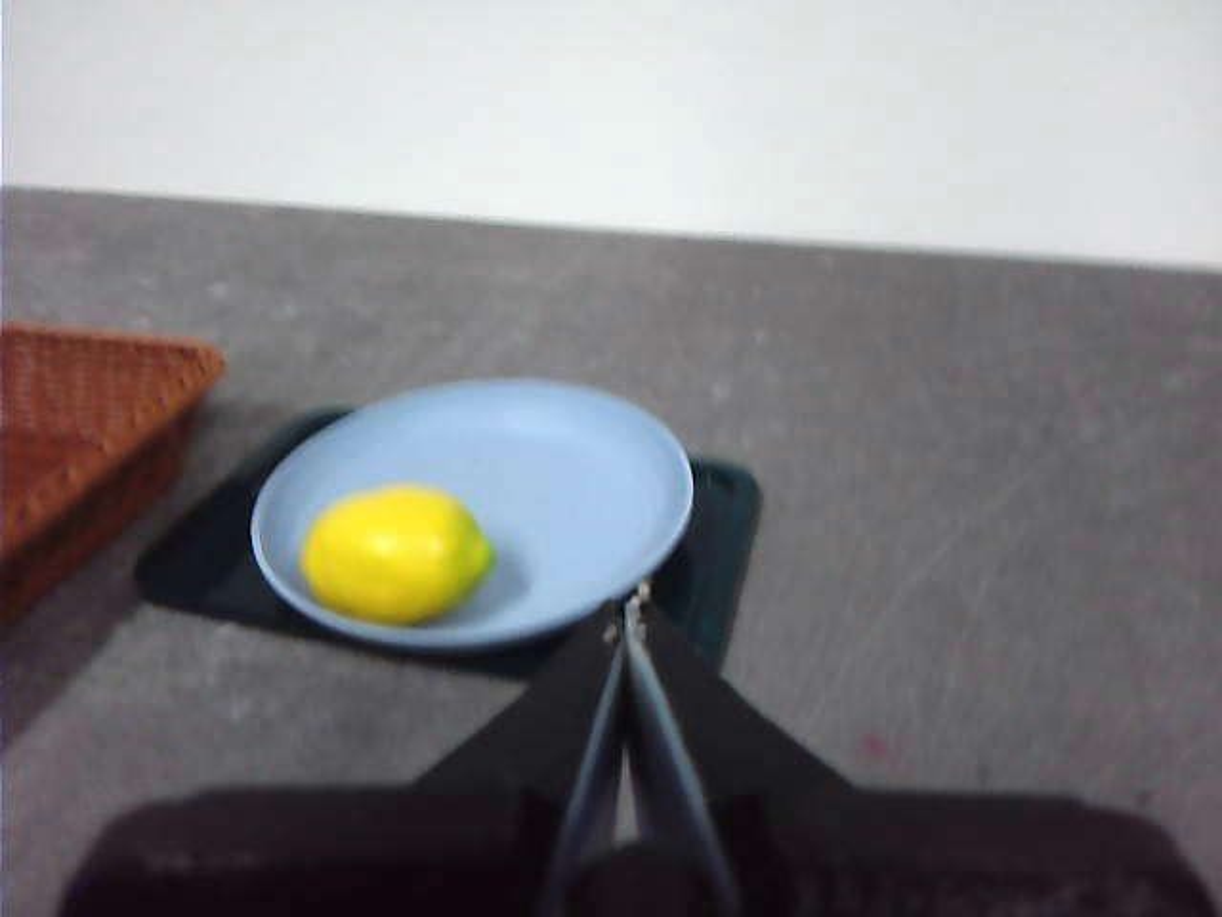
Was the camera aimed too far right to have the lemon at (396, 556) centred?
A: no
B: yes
B
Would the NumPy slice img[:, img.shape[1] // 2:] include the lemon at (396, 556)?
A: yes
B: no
B
